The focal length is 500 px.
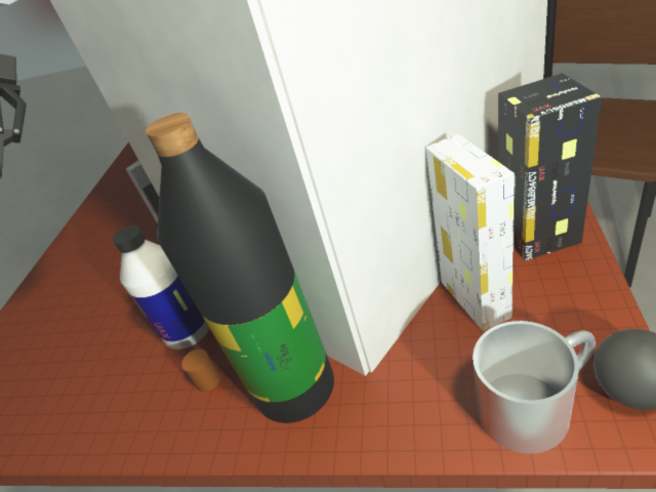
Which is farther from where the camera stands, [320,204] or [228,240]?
[320,204]

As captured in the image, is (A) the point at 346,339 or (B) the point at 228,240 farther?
(A) the point at 346,339

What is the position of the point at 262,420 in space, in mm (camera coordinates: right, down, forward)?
(-66, 178, 505)

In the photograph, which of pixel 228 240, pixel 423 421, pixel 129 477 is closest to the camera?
pixel 228 240

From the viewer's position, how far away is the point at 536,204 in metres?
0.531

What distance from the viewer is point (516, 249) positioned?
0.599m

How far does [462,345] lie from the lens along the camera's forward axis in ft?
1.694

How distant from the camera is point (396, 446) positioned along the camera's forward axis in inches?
17.85

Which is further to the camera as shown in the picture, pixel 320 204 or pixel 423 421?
pixel 423 421

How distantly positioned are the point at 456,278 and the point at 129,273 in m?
0.351

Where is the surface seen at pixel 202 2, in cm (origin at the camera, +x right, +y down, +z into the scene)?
(-7.7, -14.9, 30.4)

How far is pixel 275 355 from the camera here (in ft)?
1.401

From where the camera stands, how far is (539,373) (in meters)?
0.460

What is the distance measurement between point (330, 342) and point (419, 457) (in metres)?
0.141

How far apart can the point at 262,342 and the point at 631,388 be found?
29.9 cm

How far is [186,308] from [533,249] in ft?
1.338

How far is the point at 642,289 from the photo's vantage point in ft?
5.349

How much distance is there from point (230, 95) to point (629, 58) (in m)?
1.648

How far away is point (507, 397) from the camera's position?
1.245 ft

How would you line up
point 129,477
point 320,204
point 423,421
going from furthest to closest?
point 129,477 → point 423,421 → point 320,204

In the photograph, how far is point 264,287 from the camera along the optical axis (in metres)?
0.384

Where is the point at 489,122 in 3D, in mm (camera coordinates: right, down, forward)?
(185, -142, 570)

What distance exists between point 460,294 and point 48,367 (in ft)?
1.704
